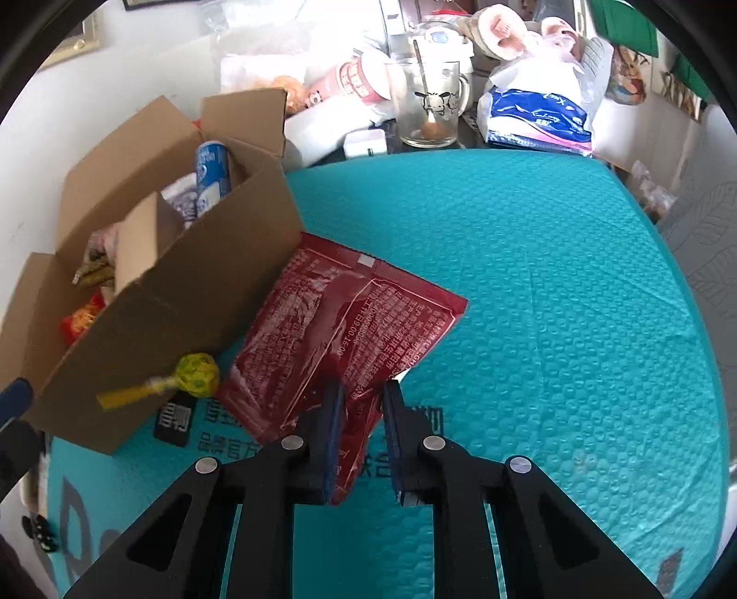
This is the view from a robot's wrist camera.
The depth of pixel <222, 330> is 6 in.
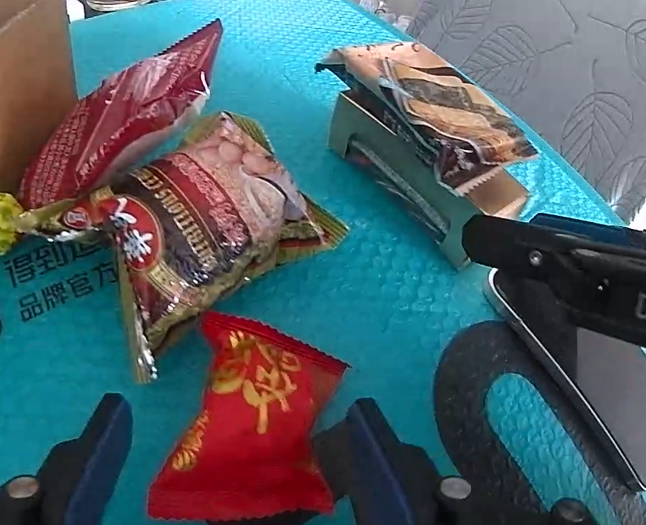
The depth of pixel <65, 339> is 5 in.
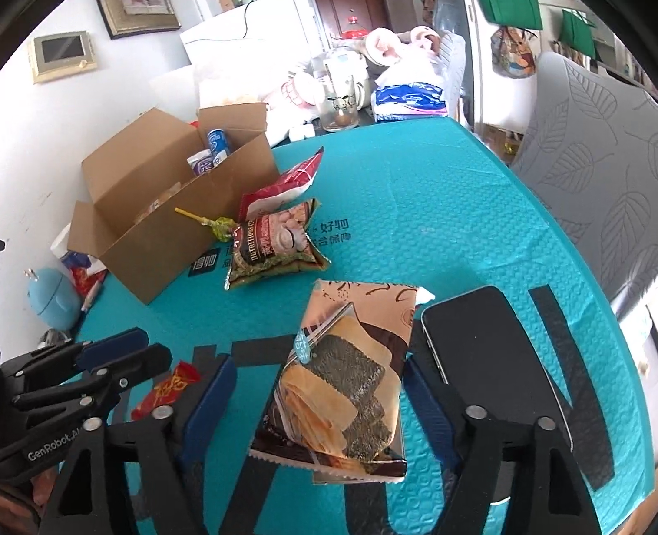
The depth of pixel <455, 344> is 6 in.
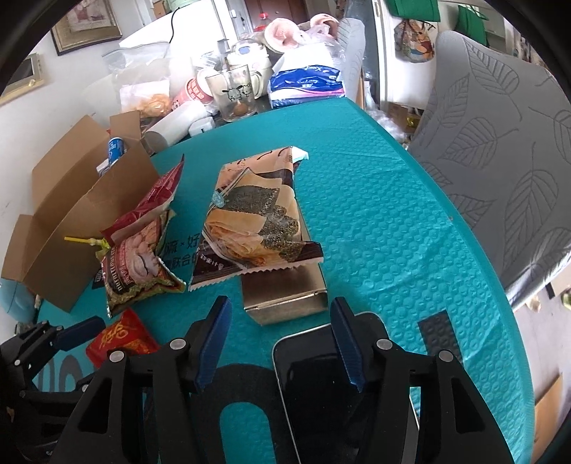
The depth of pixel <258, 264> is 4 in.
